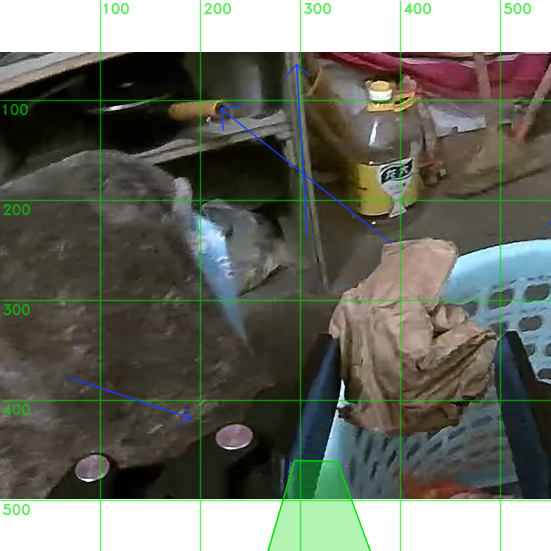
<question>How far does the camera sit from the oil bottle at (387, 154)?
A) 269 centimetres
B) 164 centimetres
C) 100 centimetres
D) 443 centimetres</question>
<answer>C</answer>
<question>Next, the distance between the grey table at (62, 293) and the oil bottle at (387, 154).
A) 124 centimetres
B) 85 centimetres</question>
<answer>B</answer>
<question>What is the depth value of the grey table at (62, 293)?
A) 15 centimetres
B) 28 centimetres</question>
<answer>B</answer>
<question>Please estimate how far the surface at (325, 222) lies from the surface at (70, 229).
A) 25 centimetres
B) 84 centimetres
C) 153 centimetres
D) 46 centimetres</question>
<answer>B</answer>
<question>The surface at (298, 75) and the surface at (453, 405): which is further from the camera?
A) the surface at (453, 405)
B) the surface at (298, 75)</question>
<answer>B</answer>
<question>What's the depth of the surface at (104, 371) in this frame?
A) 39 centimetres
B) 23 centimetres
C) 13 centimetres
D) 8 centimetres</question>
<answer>B</answer>
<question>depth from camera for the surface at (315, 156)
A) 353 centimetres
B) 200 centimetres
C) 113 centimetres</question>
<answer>C</answer>
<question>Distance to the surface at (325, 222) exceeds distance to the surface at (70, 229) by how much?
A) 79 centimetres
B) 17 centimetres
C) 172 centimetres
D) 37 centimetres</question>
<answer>A</answer>
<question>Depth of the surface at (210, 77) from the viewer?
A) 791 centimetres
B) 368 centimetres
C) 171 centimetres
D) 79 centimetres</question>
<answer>D</answer>
